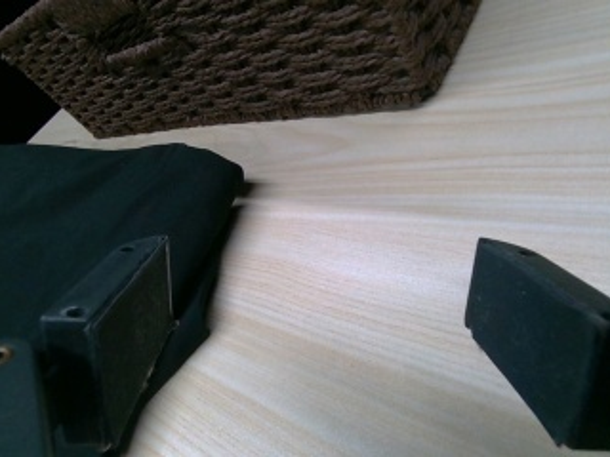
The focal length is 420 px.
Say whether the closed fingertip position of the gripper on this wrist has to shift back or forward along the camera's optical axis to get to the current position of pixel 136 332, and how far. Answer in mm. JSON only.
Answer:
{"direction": "back", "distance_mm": 36}

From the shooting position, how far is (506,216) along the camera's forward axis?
146mm

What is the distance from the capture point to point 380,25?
0.18 metres

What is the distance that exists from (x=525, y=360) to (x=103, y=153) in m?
0.26

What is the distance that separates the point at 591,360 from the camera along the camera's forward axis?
6.4cm

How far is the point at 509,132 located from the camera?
0.17m

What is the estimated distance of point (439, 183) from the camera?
0.556ft

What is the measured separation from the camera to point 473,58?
21.1cm

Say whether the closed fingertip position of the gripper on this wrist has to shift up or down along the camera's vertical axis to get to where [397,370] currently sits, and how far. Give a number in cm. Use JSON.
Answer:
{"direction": "down", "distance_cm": 3.8}

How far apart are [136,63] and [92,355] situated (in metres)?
0.28

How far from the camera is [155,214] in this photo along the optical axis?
211 mm

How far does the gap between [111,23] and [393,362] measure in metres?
0.27

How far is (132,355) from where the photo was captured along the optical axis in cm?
7.5

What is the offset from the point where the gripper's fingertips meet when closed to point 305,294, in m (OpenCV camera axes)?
(-0.001, 0.020, 0.054)

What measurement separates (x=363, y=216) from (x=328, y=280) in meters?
0.03

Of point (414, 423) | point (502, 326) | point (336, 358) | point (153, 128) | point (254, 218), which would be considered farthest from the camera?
point (153, 128)

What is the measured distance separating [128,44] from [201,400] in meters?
0.24

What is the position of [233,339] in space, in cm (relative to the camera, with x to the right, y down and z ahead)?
(-3.0, 4.6, 16.9)

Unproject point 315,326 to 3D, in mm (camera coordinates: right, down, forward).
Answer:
(4, 36, 155)

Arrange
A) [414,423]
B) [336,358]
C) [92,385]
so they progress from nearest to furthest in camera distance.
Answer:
[92,385] < [414,423] < [336,358]

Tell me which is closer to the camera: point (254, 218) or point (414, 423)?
point (414, 423)

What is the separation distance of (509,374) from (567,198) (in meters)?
0.08

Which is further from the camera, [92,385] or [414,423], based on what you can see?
[414,423]

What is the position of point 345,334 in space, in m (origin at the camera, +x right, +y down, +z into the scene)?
(0.014, 0.037, 0.146)

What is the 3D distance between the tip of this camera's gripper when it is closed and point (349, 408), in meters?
0.05

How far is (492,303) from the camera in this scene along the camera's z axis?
0.283 feet

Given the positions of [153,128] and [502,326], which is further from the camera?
[153,128]
